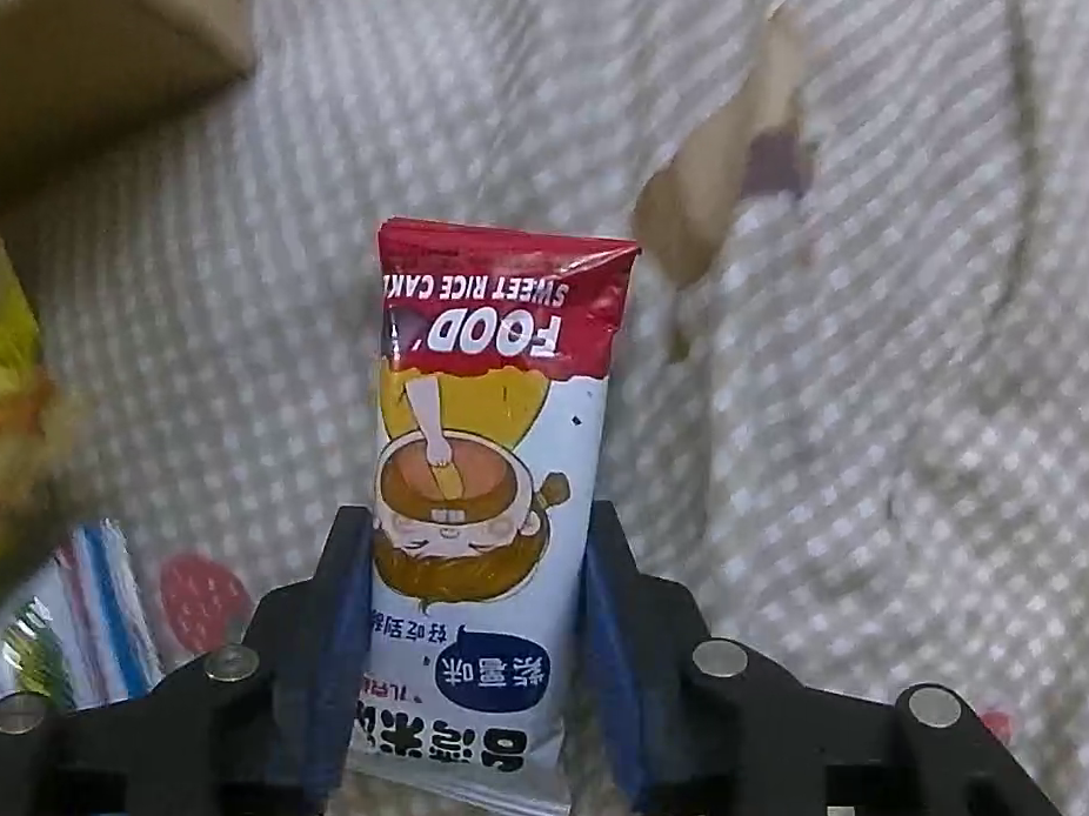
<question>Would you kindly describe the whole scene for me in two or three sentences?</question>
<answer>A black gripper with blue inner pads is around a red and white snack wrapper that appears upside down and shows a cartoon face. Beneath it is a pale checked cloth with some printed designs, including a red strawberry. Parts of other colourful items can be seen along the left side, with a brown box-like object in the top left corner.</answer>
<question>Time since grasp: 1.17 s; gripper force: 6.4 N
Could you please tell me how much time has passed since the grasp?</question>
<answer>The time since the grasp is 1.17 s.</answer>
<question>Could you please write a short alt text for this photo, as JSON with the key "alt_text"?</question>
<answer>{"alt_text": "A wrapped snack held upside down between the jaws of a black gripper above a checked cloth"}</answer>
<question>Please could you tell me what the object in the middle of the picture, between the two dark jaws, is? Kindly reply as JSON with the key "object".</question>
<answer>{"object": "sweet rice cake snack in a wrapper"}</answer>
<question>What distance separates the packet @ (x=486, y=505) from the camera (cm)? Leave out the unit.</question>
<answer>10.5</answer>
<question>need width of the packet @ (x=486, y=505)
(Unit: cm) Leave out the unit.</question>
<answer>3.3</answer>
